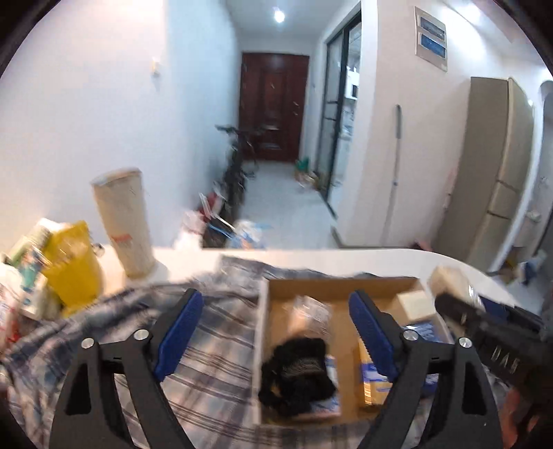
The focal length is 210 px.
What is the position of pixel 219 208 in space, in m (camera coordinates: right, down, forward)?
(-0.384, -0.164, 1.394)

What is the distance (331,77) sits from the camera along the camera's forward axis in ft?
6.75

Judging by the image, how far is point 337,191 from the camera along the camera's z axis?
2611 millimetres

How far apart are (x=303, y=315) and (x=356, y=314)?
114 mm

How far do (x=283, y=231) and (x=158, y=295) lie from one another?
1701 mm

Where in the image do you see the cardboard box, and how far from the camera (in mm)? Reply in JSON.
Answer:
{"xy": [339, 283], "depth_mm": 273}

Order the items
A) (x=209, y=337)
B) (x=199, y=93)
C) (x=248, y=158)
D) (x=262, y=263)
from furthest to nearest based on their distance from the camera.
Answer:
(x=248, y=158) > (x=199, y=93) > (x=262, y=263) > (x=209, y=337)

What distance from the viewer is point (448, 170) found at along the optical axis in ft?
4.13

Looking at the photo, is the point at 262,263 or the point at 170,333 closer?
the point at 170,333

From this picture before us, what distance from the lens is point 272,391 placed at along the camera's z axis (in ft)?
0.46

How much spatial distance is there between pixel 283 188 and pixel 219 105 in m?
1.38

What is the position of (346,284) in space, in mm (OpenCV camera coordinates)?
(97, 71, 275)

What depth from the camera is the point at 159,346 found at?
6.1 centimetres

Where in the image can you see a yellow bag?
(73, 266)

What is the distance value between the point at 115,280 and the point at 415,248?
1.92 meters

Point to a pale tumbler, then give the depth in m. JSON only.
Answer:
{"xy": [124, 221], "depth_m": 0.244}

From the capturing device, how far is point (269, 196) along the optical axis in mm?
2557

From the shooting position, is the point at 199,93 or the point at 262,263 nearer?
the point at 262,263

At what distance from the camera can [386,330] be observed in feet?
0.24

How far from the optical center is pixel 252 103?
10.821ft
